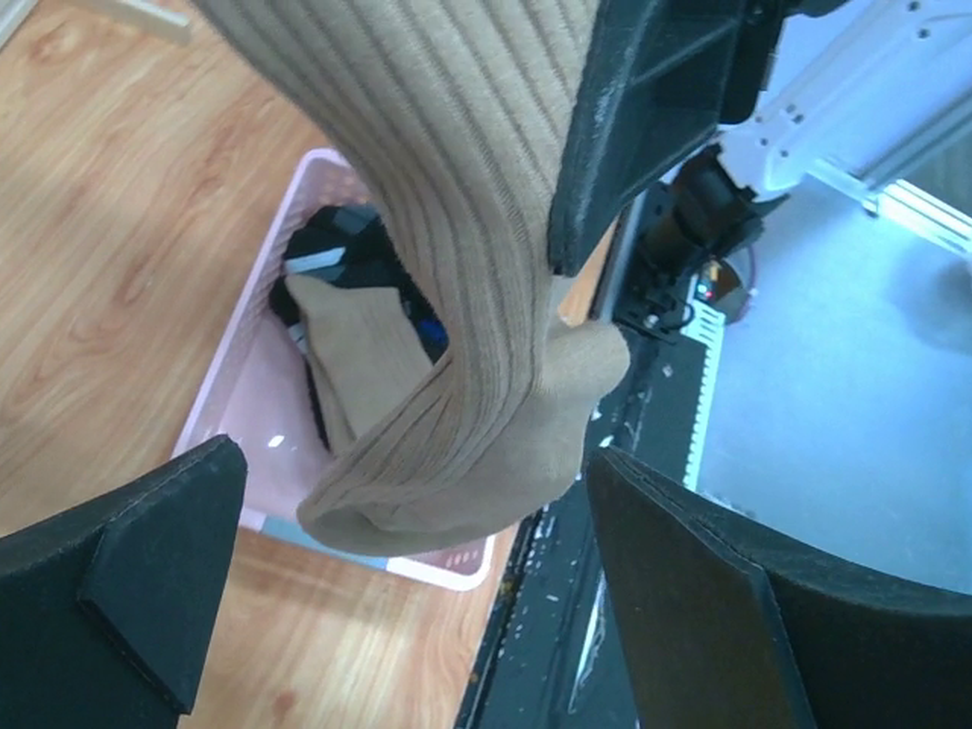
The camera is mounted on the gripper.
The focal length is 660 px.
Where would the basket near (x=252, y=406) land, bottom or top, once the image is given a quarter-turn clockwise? Top
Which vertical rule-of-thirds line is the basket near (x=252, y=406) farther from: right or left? Right
